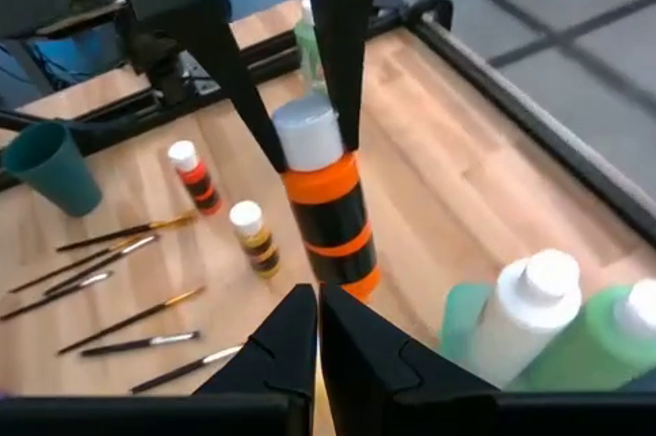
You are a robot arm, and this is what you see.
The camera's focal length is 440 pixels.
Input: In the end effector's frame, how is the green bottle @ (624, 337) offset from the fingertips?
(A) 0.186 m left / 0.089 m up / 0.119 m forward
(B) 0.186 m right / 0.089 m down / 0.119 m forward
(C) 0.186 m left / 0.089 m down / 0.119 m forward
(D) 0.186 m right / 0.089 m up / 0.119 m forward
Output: B
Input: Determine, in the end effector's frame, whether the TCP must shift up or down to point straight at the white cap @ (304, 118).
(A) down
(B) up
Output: B
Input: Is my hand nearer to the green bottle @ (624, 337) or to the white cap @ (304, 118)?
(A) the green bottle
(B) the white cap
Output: B
